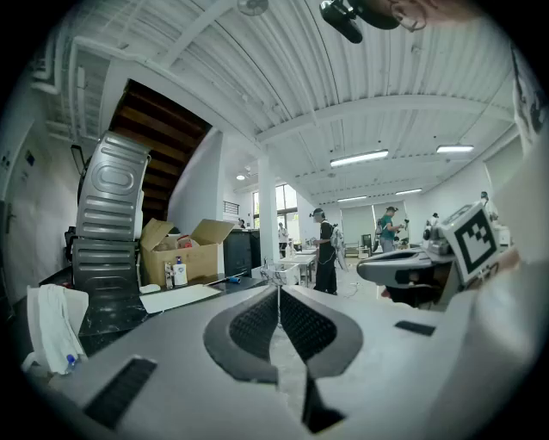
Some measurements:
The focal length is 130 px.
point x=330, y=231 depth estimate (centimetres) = 207
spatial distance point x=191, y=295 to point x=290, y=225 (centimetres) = 435
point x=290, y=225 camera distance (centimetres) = 481
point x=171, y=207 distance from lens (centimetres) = 221
